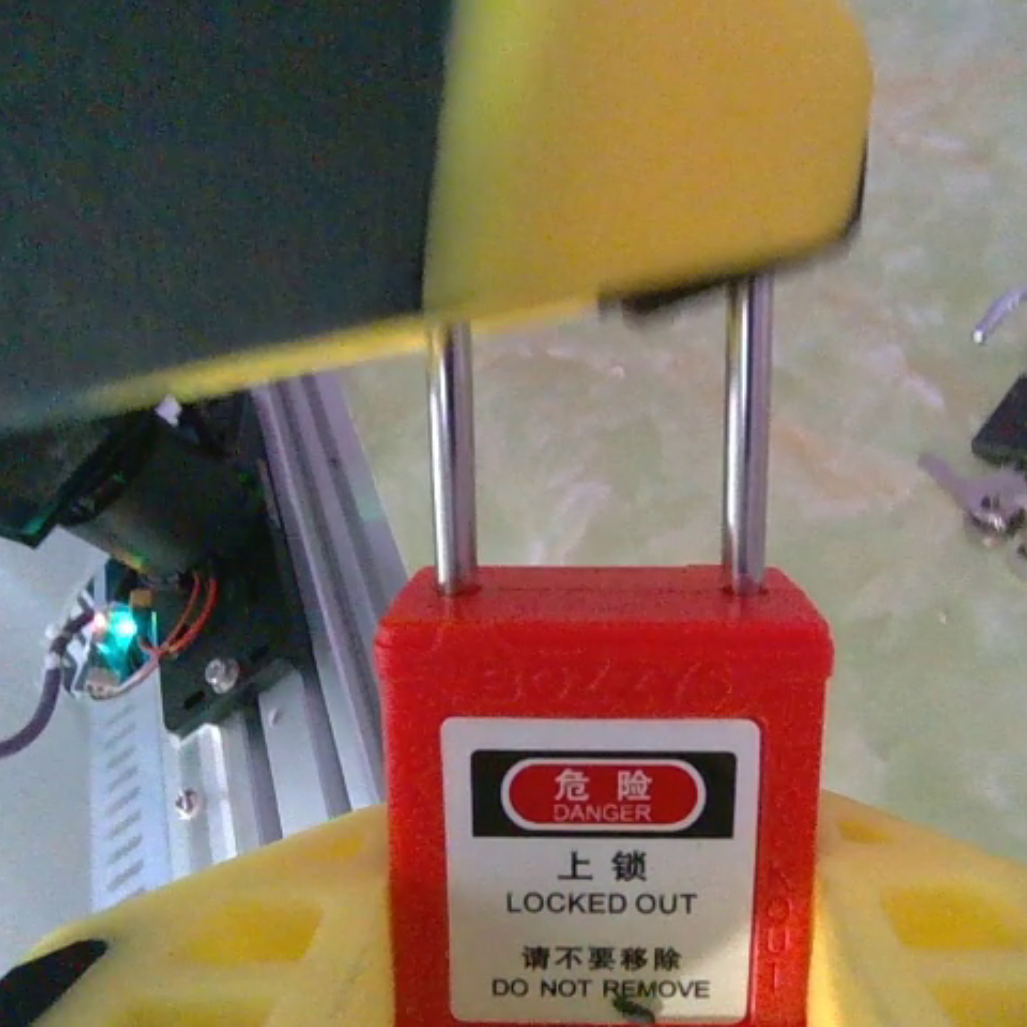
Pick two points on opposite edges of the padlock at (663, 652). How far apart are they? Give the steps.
Physical size ~ 3.7 cm
Edges: (377, 652), (831, 652)
Size in pixels = 831 - 377 = 454 px
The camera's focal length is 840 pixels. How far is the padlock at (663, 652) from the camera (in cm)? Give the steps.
Depth = focal length * physical size / size in pixels = 840 * 3.7 / 454 = 6.8 cm
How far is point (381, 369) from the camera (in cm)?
41.9
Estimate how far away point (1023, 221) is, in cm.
29.0
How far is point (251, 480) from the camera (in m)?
0.398
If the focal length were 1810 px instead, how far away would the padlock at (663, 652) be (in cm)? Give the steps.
Depth = focal length * physical size / size in pixels = 1810 * 3.7 / 454 = 14.8 cm
